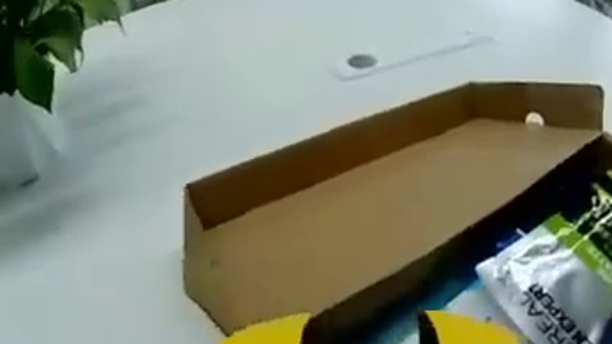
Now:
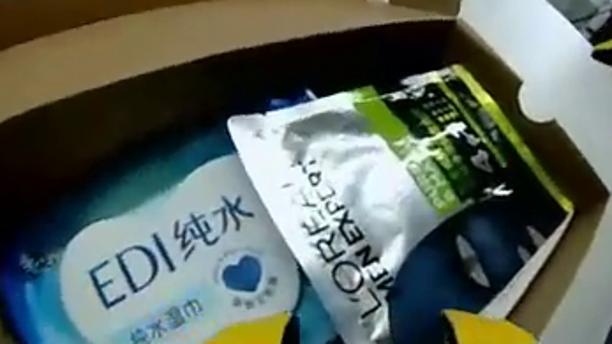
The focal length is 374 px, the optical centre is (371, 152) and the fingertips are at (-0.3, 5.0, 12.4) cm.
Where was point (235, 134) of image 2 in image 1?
[482, 277]
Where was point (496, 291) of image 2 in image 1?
out of view
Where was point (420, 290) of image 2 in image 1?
out of view
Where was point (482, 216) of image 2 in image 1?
out of view
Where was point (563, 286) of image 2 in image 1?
out of view
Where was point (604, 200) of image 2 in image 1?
out of view
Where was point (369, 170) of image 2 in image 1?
[572, 279]
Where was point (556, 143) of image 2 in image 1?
out of view
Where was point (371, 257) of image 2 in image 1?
[582, 337]
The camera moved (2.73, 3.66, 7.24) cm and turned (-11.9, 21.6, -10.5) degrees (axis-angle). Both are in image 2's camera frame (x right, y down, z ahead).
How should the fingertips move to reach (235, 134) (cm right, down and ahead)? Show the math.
In image 1: (482, 277)
Lens distortion: too large to triangulate
Depth: about 14.2 cm
Right of the camera: about -5.4 cm
Down from the camera: about -0.7 cm
Offset = (right, down, depth) - fingertips = (-5.4, -0.7, 14.2) - (-0.3, 5.0, 12.4) = (-5.1, -5.7, 1.8) cm
Is that point where the fingertips would close? no
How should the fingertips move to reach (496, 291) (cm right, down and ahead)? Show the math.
In image 1: out of view, so can't triangulate
Depth: about 14.9 cm
Right of the camera: about 5.5 cm
Down from the camera: about 6.1 cm
Offset = (right, down, depth) - fingertips = (5.5, 6.1, 14.9) - (-0.3, 5.0, 12.4) = (5.8, 1.1, 2.5) cm
Is that point where the fingertips would close? no
